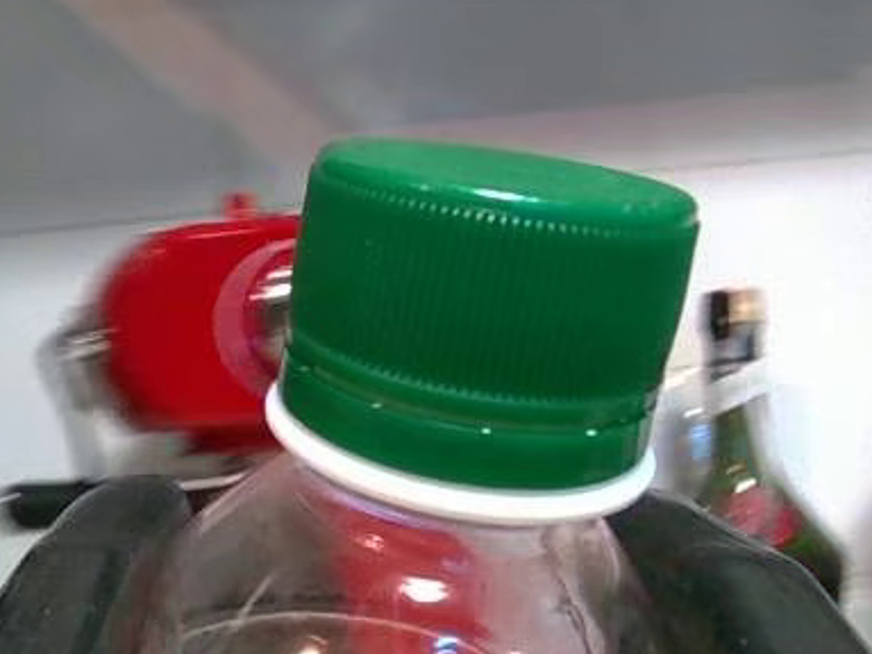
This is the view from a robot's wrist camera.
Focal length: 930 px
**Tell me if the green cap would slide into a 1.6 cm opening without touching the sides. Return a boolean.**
False

